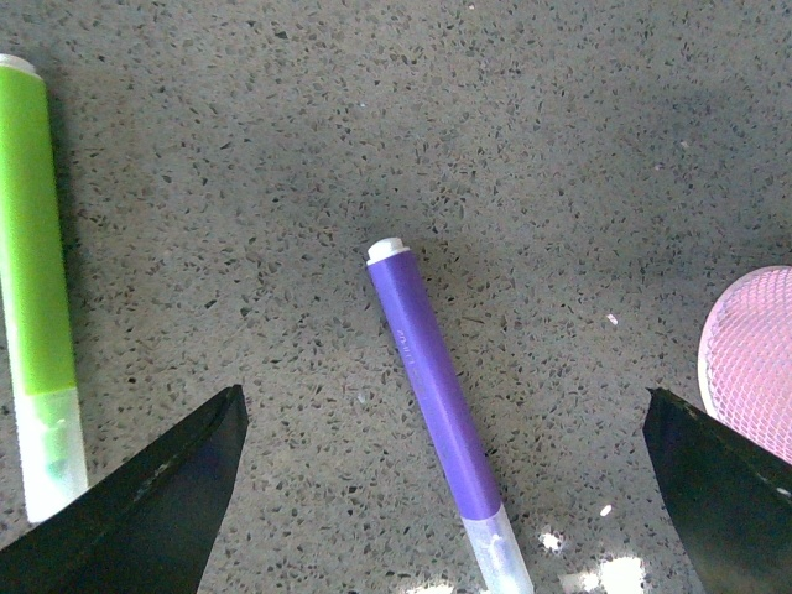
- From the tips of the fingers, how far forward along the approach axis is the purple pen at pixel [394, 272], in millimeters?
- 65 mm
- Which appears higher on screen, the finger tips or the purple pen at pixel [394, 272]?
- the purple pen at pixel [394, 272]
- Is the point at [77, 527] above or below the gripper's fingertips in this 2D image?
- below
